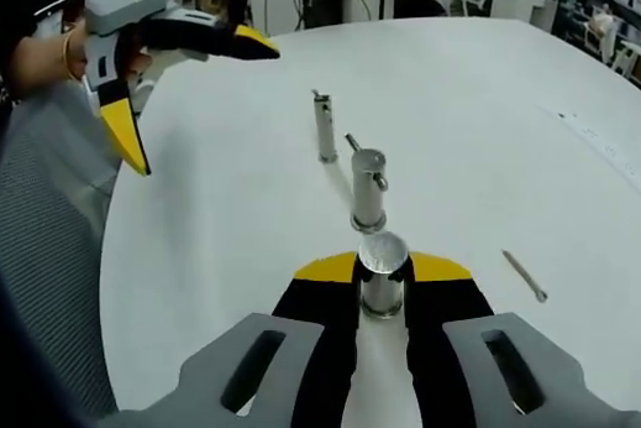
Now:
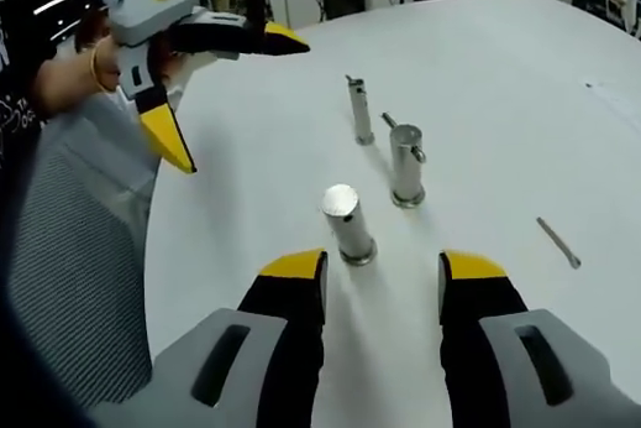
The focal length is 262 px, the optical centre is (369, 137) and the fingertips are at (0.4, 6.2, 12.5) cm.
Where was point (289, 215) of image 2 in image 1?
[247, 229]
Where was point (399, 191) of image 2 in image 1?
[360, 216]
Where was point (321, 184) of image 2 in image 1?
[280, 200]
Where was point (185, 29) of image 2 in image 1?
[157, 23]
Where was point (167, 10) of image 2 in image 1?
[140, 2]
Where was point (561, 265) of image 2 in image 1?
[528, 297]
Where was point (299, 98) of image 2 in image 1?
[265, 107]
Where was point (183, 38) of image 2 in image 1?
[153, 33]
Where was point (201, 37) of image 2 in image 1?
[172, 34]
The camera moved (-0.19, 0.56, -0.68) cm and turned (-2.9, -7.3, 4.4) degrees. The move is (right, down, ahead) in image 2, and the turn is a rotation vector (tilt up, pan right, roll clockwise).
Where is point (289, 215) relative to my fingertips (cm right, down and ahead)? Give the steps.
Match in image 1: (247, 229)
Lens distortion: too large to triangulate
Estimated depth ≈ 19.4 cm
Right of the camera ≈ -6.3 cm
Down from the camera ≈ 6.2 cm
From the fingertips = (right, down, depth) - fingertips = (-6.3, 6.2, 19.4) - (0.4, 6.2, 12.5) = (-6.7, 0.0, 6.9) cm
Between the fingers? no
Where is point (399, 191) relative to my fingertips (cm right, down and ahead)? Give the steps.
Match in image 1: (360, 216)
Lens distortion: small
Without the rotation = (360, 216) rotated by (2.9, 7.3, -4.4) degrees = (399, 201)
Shift in y = 201 - 191 = 10 px
Pixels from centre = 201 - 137 = 64 px
Depth = (focal length · move down - pixels from centre · move ahead) / shift = (262 · 0.56 - 64 · (-0.68)) / 10 = (146.72 - (-43.52)) / 10 = 190.24 / 10 = 19.0 cm
Right of the camera = (x - centre x) · depth / focal length = (399 - 369) · 19.0 / 262 = 2.2 cm
Down from the camera = (y - centre y) · depth / focal length = (191 - 137) · 19.0 / 262 = 3.9 cm
From the fingertips = (right, down, depth) - fingertips = (2.2, 3.9, 19.0) - (0.4, 6.2, 12.5) = (1.8, -2.3, 6.5) cm
Between the fingers? no
